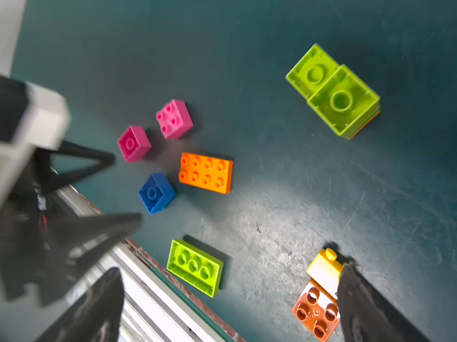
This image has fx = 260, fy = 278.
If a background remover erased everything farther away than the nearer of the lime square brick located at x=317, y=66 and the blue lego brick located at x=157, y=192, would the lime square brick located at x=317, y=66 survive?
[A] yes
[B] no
[A]
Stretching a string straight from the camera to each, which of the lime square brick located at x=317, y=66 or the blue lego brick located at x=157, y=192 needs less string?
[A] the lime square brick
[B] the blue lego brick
[A]
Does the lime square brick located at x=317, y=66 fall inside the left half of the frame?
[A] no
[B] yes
[A]
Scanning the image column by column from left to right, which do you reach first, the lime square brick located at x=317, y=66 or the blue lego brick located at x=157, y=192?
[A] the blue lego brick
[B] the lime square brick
[A]
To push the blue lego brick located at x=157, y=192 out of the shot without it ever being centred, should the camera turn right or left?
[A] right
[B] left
[A]
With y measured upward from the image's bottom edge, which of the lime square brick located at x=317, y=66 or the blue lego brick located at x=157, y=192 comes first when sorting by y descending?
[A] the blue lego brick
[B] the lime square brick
[B]
